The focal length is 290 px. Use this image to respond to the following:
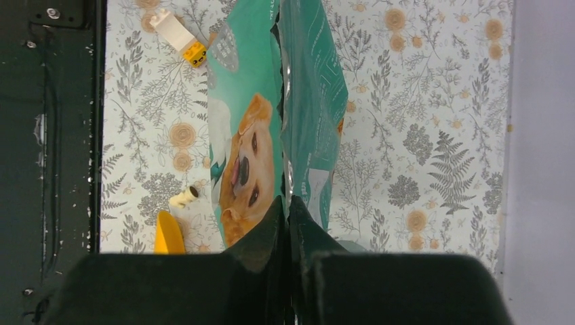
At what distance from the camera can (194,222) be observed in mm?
461

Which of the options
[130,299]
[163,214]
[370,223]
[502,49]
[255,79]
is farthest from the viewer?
[502,49]

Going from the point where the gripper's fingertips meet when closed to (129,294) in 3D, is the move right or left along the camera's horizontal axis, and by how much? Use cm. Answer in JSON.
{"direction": "left", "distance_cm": 1.6}

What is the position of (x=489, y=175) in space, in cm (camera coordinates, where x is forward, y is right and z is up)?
(55.4, 38.0, -1.9)

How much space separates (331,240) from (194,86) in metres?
0.43

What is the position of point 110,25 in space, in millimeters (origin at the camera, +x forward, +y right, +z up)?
(431, -267, 209)

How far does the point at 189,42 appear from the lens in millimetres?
423

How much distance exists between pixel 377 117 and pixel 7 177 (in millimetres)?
568

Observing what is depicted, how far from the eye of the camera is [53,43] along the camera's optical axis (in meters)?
0.41

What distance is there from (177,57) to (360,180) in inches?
14.06

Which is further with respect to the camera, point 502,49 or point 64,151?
point 502,49

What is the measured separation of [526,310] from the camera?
1.767ft

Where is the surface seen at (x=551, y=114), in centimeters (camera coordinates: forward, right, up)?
(50.1, 45.1, 9.0)

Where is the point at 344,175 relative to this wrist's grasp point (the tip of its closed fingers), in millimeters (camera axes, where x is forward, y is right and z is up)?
(353, 94, 1)

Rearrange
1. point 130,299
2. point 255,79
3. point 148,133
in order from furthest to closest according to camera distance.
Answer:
point 148,133 > point 255,79 > point 130,299

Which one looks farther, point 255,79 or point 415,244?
point 415,244

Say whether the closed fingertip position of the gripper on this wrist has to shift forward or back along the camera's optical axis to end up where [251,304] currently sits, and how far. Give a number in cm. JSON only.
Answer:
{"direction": "back", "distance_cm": 10.4}

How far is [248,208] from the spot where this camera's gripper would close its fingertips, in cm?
5.8

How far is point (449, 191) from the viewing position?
0.54 meters

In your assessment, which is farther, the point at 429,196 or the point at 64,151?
the point at 429,196

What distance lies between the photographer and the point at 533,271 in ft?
1.73

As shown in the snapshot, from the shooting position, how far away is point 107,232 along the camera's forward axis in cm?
43.8

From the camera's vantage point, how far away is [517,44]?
0.56m

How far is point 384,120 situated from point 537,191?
12.13 inches

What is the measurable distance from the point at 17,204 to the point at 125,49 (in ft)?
0.89

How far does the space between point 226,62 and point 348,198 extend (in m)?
0.34

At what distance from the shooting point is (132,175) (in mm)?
442
